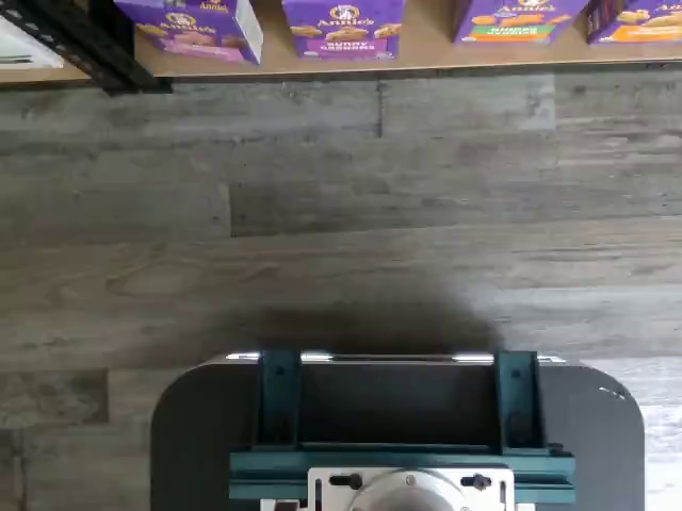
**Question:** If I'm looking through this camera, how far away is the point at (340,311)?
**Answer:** 98.4 centimeters

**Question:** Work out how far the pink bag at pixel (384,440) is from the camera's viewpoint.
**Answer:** not in frame

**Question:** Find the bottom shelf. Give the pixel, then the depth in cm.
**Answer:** (426,59), 91.7 centimeters

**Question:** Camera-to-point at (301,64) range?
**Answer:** 92.1 centimeters

